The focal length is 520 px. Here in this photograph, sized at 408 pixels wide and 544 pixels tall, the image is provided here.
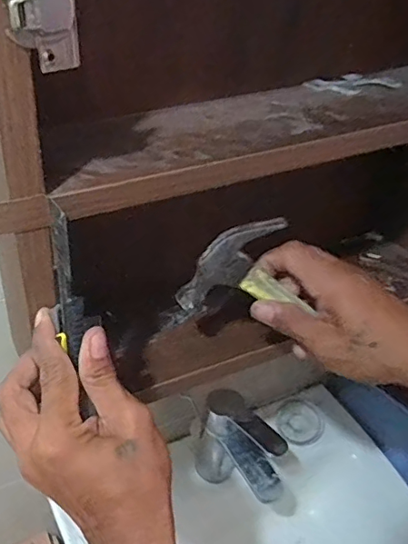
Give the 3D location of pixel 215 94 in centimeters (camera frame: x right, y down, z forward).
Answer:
(0.8, -18.5, 55.0)

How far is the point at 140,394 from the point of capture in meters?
0.465

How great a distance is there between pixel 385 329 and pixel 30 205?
26.3cm

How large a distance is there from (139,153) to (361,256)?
0.363m

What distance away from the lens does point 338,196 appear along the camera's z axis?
0.681 m

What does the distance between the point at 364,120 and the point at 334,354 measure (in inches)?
7.55

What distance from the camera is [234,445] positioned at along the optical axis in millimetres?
671

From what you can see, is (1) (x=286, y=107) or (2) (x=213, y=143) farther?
(1) (x=286, y=107)

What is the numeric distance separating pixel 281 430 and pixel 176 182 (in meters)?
0.572

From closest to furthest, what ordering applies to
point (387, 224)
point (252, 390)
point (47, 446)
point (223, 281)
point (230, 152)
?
point (47, 446) → point (230, 152) → point (223, 281) → point (387, 224) → point (252, 390)

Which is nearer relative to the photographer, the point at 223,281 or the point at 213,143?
the point at 213,143

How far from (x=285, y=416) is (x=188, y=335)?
0.374 metres

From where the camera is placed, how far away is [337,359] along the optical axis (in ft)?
1.349

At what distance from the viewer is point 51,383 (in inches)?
12.54

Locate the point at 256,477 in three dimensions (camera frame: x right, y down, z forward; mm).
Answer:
(59, 250, 649)

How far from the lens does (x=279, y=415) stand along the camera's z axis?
32.91 inches

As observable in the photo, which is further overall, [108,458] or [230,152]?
[230,152]

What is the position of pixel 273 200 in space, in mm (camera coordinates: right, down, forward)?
(85, -94, 701)

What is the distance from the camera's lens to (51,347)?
1.091 ft

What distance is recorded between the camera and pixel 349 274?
418 mm

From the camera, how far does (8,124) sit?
10.95 inches

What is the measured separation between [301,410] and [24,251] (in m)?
0.618

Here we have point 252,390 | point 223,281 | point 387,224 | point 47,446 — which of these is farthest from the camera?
point 252,390
